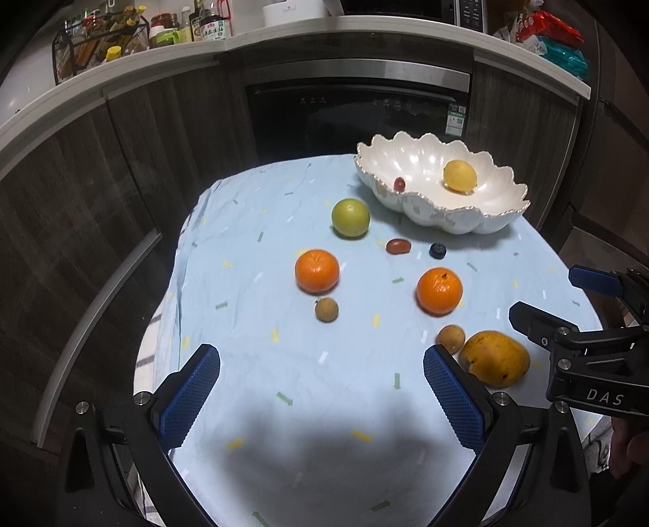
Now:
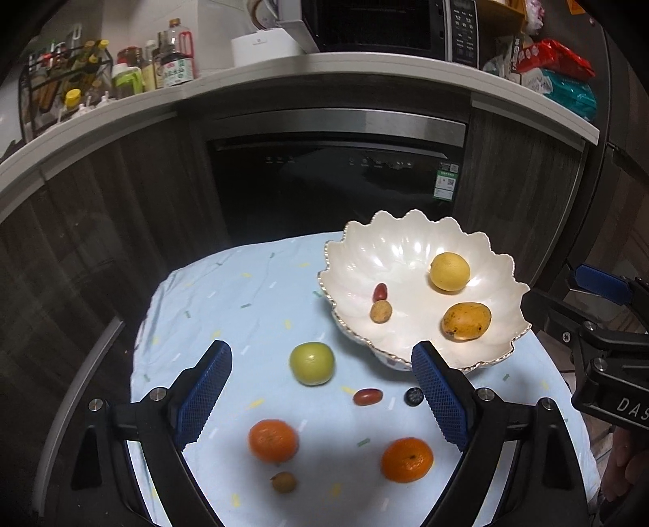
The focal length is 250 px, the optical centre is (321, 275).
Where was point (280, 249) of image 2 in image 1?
[315, 161]
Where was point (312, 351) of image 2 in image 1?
[352, 204]
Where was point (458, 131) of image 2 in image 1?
[464, 79]
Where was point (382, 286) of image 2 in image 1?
[401, 179]
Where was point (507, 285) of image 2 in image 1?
[508, 190]
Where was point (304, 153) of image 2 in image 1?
[334, 94]
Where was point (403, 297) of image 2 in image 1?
[421, 191]
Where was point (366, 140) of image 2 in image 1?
[387, 85]
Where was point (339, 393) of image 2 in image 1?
[373, 244]
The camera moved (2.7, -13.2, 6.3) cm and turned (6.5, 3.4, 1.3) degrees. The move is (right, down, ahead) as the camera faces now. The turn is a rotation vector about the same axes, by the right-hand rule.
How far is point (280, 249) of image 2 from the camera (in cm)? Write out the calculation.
Same point in image 1: (315, 161)
Lens distortion: too large to triangulate
Estimated depth ≈ 43.7 cm
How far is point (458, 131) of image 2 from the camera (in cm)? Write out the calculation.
Same point in image 1: (464, 79)
Lens distortion: too large to triangulate
Estimated depth ≈ 37.1 cm
